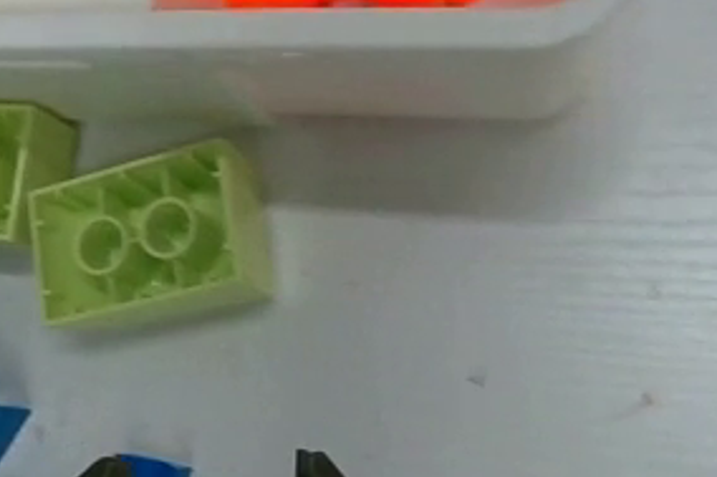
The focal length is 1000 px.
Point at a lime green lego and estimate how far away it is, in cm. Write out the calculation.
Pixel: (145, 241)
Endpoints: (135, 162), (163, 316)
Size in the image = √((163 - 135)² + (316 - 162)²) = 157 px
Actual size ≈ 3.4 cm
Depth = focal length × actual size / size in the image = 1000 × 3.4 / 157 = 21.7 cm
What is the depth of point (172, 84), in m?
0.20
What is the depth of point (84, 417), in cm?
23.7
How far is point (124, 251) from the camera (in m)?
0.21
